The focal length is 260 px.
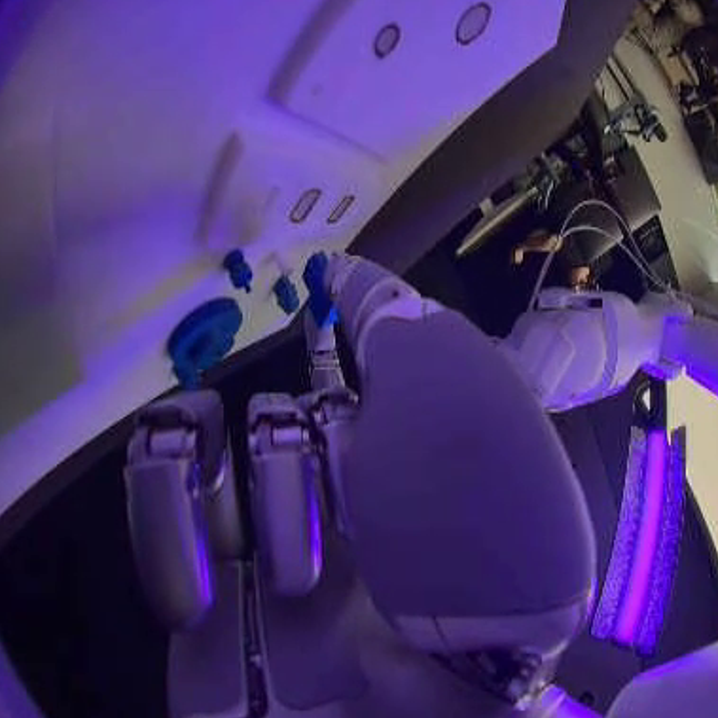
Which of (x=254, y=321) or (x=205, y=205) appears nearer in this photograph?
(x=205, y=205)

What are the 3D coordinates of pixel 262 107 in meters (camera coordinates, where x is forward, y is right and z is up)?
(0.076, -0.038, 0.076)

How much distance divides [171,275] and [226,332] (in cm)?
7.3

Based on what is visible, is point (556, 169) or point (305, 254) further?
point (556, 169)

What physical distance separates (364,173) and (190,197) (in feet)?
0.356

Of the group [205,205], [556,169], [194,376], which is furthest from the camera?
[556,169]

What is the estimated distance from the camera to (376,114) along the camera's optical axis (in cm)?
10.8

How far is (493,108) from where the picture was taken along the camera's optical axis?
0.166 metres

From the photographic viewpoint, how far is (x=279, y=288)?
219mm

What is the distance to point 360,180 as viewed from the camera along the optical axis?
15.9cm

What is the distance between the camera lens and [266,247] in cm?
16.1

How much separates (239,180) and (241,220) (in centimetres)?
2.2

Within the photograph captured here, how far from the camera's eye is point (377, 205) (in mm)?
215

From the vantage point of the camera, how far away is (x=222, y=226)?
10.7cm

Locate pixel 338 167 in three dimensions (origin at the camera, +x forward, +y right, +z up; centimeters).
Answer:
(13.1, -1.3, 8.7)

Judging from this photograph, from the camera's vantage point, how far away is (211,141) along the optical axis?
74 mm

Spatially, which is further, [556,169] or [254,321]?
[556,169]

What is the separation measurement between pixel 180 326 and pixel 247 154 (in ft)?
0.376

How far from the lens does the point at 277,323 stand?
31.2 cm

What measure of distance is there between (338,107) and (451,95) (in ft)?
0.284

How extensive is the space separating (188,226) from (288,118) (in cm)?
5.9

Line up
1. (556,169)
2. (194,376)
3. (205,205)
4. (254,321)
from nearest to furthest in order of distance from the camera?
1. (205,205)
2. (194,376)
3. (254,321)
4. (556,169)

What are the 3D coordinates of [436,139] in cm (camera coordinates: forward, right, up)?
(16.5, 5.7, 13.8)
